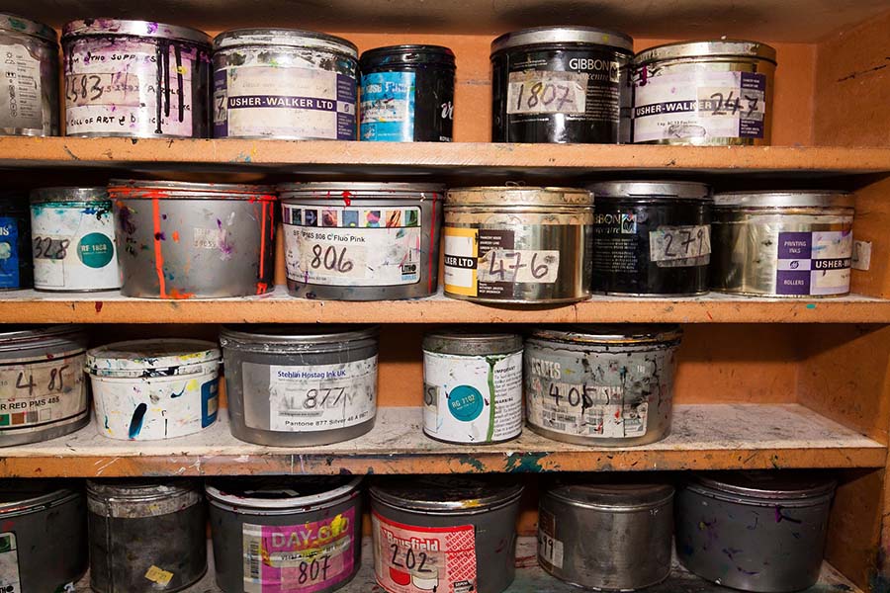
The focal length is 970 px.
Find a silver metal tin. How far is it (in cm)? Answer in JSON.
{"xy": [194, 239], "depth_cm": 87.4}
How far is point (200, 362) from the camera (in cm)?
93.4
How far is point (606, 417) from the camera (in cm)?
91.4
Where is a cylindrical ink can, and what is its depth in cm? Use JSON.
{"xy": [361, 239], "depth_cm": 86.9}
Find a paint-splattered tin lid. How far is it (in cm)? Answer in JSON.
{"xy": [446, 493], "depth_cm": 94.4}
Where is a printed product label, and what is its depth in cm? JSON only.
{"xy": [284, 103], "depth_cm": 85.9}
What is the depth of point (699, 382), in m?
1.09
